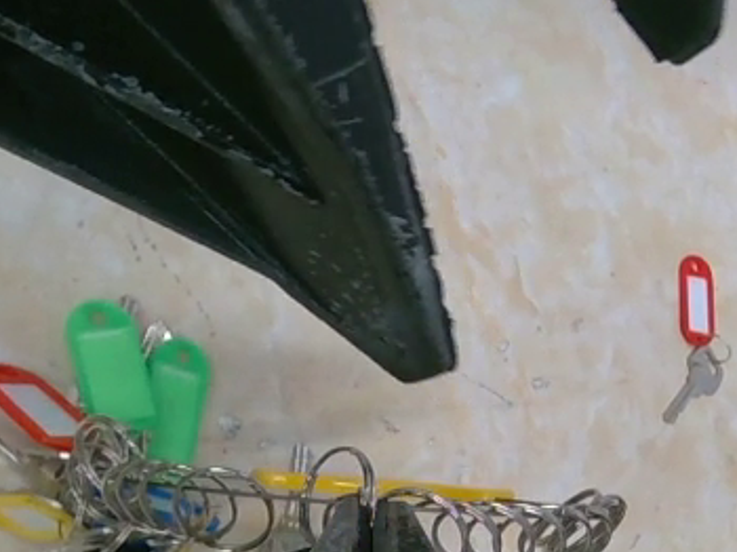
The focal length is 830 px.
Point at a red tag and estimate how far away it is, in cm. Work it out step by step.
Pixel: (698, 279)
Opposite edges: (695, 255), (699, 344)
Size in pixels = sqrt((699 - 695)^2 + (344 - 255)^2) = 89 px
True size: about 4.7 cm
Distance = focal length * true size / size in pixels = 830 * 4.7 / 89 = 43.8 cm
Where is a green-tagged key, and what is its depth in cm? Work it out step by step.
Pixel: (108, 363)
Opposite edges: (76, 374), (144, 359)
Size in pixels = sqrt((144 - 76)^2 + (374 - 359)^2) = 70 px
True size: about 2.1 cm
Distance = focal length * true size / size in pixels = 830 * 2.1 / 70 = 24.9 cm
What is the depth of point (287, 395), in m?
0.30
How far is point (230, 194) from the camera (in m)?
0.11
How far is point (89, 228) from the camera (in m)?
0.27
